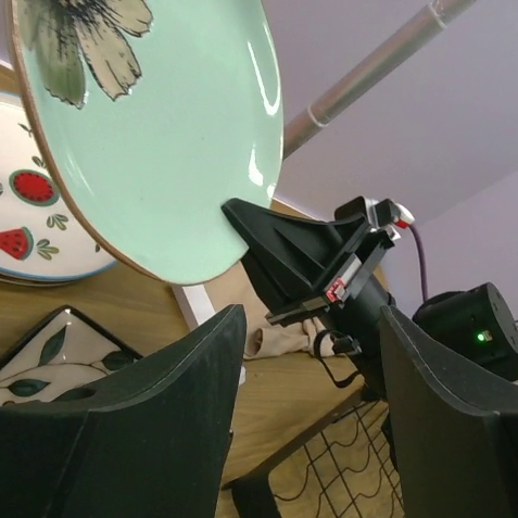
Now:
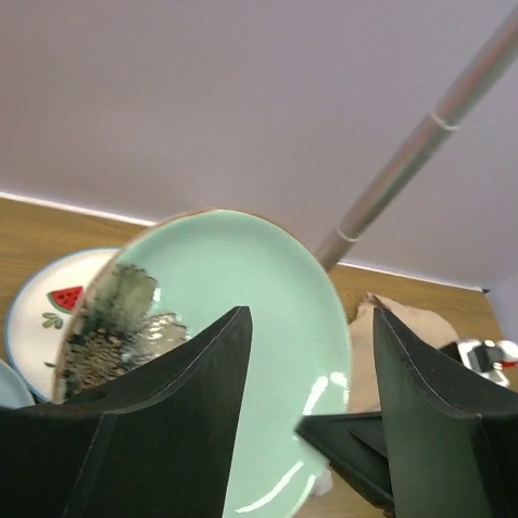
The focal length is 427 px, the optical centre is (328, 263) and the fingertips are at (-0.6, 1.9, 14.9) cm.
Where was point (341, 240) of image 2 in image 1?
[309, 122]
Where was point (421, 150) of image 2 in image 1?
[411, 40]
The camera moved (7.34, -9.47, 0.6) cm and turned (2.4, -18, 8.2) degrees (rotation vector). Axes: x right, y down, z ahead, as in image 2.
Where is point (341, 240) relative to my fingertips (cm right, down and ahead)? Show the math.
In image 1: (309, 122)
Lens distortion: small
Corrected for the turn = (309, 122) rotated by (-2.4, 18, -8.2) degrees = (425, 132)
Shift in y = 132 - 240 = -108 px
Pixels from centre = 132 - 263 = -131 px
Depth = (focal length * move down - pixels from centre * move ahead) / shift = (427 * (-9.47) - (-131) * 0.6) / (-108) = (-4043.69 - (-78.6)) / (-108) = -3965.09 / (-108) = 36.7 cm
Right of the camera = (x - centre x) * depth / focal length = (341 - 328) * 36.7 / 427 = 1.1 cm
Down from the camera = (y - centre y) * depth / focal length = (240 - 263) * 36.7 / 427 = -2.0 cm
Offset = (right, down, depth) - fingertips = (1.1, -2.0, 36.7) - (-0.6, 1.9, 14.9) = (1.7, -3.9, 21.8) cm
Between the fingers? no
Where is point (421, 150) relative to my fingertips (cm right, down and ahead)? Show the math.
In image 1: (411, 40)
Lens distortion: small
Corrected for the turn = (411, 40) rotated by (-2.4, 18, -8.2) degrees = (524, 20)
Shift in y = 20 - 150 = -130 px
Pixels from centre = 20 - 263 = -243 px
Depth = (focal length * move down - pixels from centre * move ahead) / shift = (427 * (-9.47) - (-243) * 0.6) / (-130) = (-4043.69 - (-145.8)) / (-130) = -3897.89 / (-130) = 30.0 cm
Right of the camera = (x - centre x) * depth / focal length = (421 - 328) * 30.0 / 427 = 6.5 cm
Down from the camera = (y - centre y) * depth / focal length = (150 - 263) * 30.0 / 427 = -7.9 cm
Offset = (right, down, depth) - fingertips = (6.5, -7.9, 30.0) - (-0.6, 1.9, 14.9) = (7.1, -9.8, 15.1) cm
Between the fingers? no
